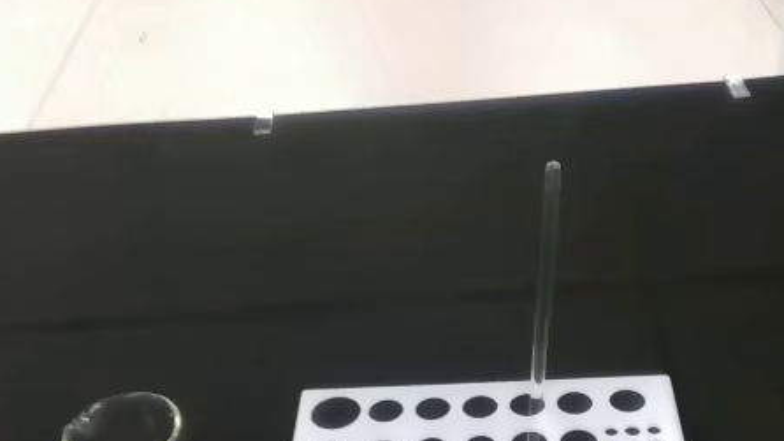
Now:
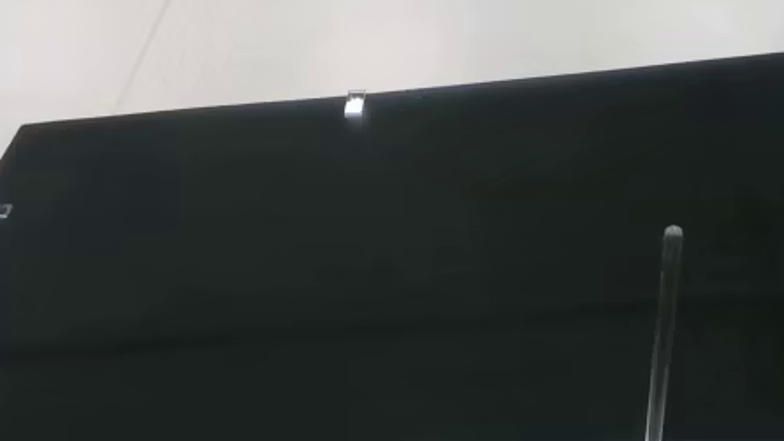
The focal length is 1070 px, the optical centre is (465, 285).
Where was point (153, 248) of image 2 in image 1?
[69, 243]
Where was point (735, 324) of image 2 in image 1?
[611, 301]
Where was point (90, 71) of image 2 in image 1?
out of view
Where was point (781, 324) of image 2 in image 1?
[650, 301]
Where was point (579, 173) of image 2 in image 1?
[472, 181]
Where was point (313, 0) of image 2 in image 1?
[213, 62]
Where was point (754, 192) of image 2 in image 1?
[628, 197]
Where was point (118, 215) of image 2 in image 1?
[34, 215]
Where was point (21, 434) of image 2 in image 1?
out of view
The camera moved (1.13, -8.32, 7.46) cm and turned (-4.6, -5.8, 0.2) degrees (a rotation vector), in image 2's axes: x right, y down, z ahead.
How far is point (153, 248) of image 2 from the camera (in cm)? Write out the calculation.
Same point in image 1: (69, 243)
Lens distortion: small
Without the rotation = (69, 243) rotated by (4.6, 5.8, -0.2) degrees = (186, 160)
Parallax in y = 160 − 248 = -88 px
Pixels from centre = 160 − 285 = -125 px
Depth = (focal length × move down − pixels from centre × move ahead) / parallax = (1070 × (-8.32) − (-125) × 7.46) / (-88) = (-8902.4 − (-932.5)) / (-88) = -7969.9 / (-88) = 90.6 cm
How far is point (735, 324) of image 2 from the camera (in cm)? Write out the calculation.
Same point in image 1: (611, 301)
Lens distortion: small
Without the rotation = (611, 301) rotated by (4.6, 5.8, -0.2) degrees = (724, 214)
Parallax in y = 214 − 324 = -110 px
Pixels from centre = 214 − 285 = -71 px
Depth = (focal length × move down − pixels from centre × move ahead) / parallax = (1070 × (-8.32) − (-71) × 7.46) / (-110) = (-8902.4 − (-529.66)) / (-110) = -8372.74 / (-110) = 76.1 cm
